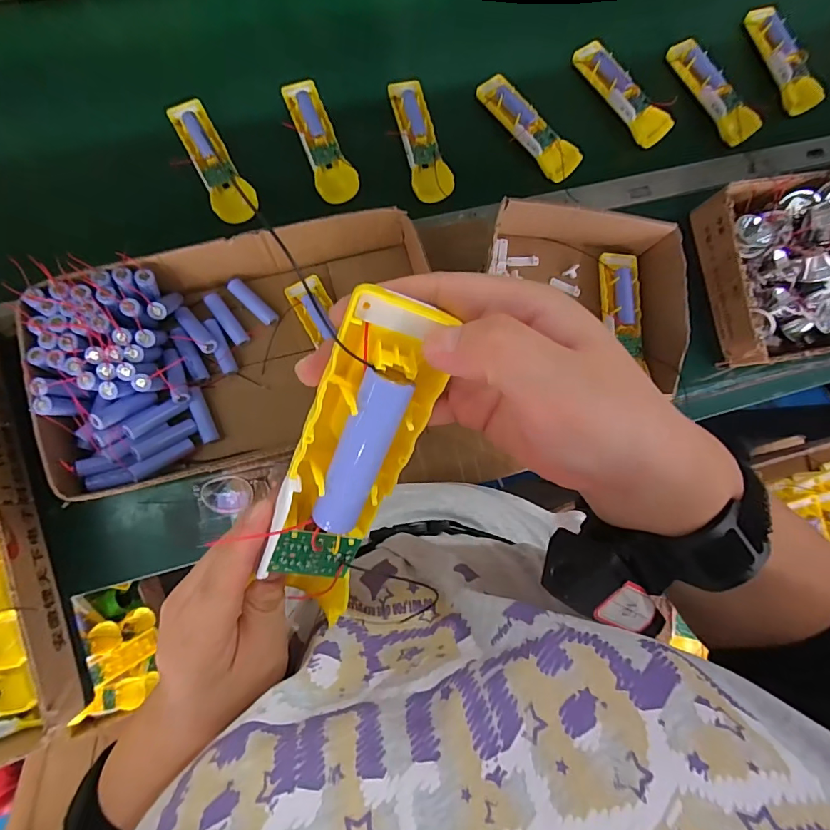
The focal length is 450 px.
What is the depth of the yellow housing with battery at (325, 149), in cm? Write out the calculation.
Edge pixels: (289, 84), (347, 202)
Physical size ~ 16.5 cm
Apparent size = sqrt((347 - 289)**2 + (202 - 84)**2) = 131 px
Depth = focal length * physical size / apparent size = 450 * 16.5 / 131 = 56.7 cm
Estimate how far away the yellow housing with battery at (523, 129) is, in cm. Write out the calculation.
Edge pixels: (481, 83), (572, 173)
Physical size ~ 16.9 cm
Apparent size = sqrt((572 - 481)**2 + (173 - 83)**2) = 128 px
Depth = focal length * physical size / apparent size = 450 * 16.9 / 128 = 59.4 cm
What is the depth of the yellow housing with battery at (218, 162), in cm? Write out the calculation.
Edge pixels: (186, 101), (245, 223)
Physical size ~ 16.6 cm
Apparent size = sqrt((245 - 186)**2 + (223 - 101)**2) = 136 px
Depth = focal length * physical size / apparent size = 450 * 16.6 / 136 = 54.9 cm
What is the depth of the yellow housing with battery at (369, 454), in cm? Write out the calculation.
Edge pixels: (415, 299), (305, 594)
Physical size ~ 12.2 cm
Apparent size = sqrt((415 - 305)**2 + (594 - 299)**2) = 315 px
Depth = focal length * physical size / apparent size = 450 * 12.2 / 315 = 17.4 cm
